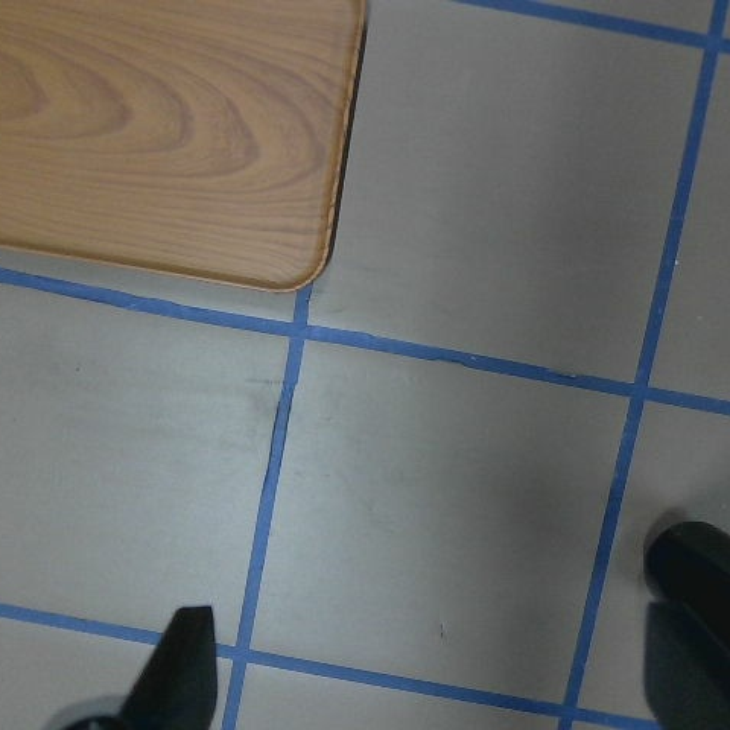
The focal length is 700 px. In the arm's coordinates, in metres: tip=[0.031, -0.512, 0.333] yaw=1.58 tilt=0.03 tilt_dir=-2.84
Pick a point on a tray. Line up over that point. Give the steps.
Tray: at (165, 136)
Spot straight below the gripper: (393, 415)
Error right in the image ~ -0.153 m
Error up in the image ~ 0.191 m
Image right, in the arm's axes = (cos(yaw), sin(yaw)) = (cos(1.58), sin(1.58)) = (-0.009, 1.000)
Image up, in the arm's axes = (-sin(yaw), cos(yaw)) = (-1.000, -0.009)
Move = error right * image right + error up * image up = -0.153 * (-0.009, 1.000) + 0.191 * (-1.000, -0.009) = (-0.190, -0.155) m
Goal = tip + move = (0.031, -0.512) + (-0.190, -0.155) = (-0.159, -0.667) m
Distance to move = sqrt((-0.190)**2 + (-0.155)**2) = 0.245 m
Lined up already (within 0.02 m)? 0.245 >= 0.02, so no
